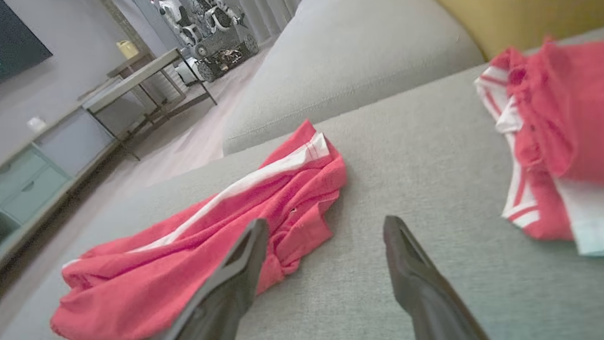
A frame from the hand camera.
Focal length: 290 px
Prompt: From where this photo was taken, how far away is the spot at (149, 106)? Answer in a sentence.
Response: From the lens, the spot at (149, 106) is about 289.3 cm away.

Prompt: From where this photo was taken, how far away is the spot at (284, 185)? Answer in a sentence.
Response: From the lens, the spot at (284, 185) is about 25.7 cm away.

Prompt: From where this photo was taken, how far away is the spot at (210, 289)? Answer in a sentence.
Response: From the lens, the spot at (210, 289) is about 7.5 cm away.

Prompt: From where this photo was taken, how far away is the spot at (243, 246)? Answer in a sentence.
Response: From the lens, the spot at (243, 246) is about 9.4 cm away.

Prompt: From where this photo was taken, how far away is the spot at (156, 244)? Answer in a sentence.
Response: From the lens, the spot at (156, 244) is about 26.1 cm away.

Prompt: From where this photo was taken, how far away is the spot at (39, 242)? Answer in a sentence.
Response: From the lens, the spot at (39, 242) is about 191.5 cm away.

